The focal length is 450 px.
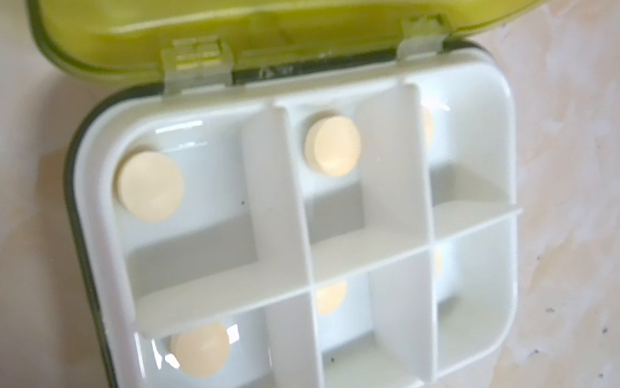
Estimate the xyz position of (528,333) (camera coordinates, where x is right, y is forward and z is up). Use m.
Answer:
(0.064, 0.149, -0.041)

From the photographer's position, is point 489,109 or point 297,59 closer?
point 297,59

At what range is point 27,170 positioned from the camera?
68mm

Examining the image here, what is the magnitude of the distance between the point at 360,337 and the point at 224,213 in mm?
46

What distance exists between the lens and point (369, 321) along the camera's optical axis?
10.7 centimetres

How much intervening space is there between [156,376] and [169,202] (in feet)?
0.108

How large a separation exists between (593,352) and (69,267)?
0.563 ft

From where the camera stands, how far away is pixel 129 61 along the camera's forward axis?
7.4 centimetres

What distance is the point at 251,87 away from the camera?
0.257 ft

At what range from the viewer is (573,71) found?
0.150 meters

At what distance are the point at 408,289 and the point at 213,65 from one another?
58 millimetres

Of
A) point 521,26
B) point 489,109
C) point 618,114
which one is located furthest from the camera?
point 618,114

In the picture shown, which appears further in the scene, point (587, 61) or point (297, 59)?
point (587, 61)

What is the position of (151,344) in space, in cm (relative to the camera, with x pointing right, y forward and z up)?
(-2.9, 7.7, -2.6)

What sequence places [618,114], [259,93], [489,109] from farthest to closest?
[618,114] → [489,109] → [259,93]

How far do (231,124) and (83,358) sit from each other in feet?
0.160

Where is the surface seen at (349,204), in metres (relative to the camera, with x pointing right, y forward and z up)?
(0.007, 0.097, -0.002)

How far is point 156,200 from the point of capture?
0.070 m

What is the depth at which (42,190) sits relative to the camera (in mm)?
70

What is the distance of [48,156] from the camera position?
70 mm

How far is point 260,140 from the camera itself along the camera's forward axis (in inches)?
3.12

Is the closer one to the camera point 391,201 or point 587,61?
point 391,201

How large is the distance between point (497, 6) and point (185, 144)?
7.3 cm
